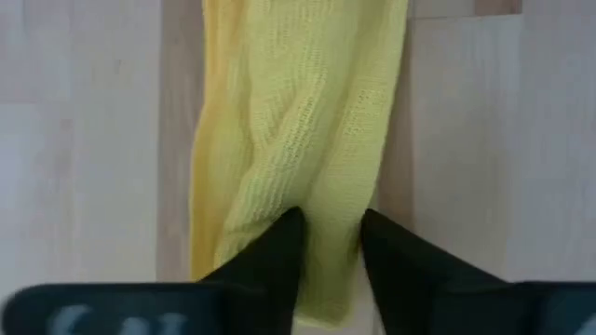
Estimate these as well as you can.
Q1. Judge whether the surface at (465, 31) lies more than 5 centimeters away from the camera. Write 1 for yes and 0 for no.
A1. 1

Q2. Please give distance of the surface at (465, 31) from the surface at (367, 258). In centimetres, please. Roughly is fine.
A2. 7

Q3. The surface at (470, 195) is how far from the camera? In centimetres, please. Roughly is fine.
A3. 10

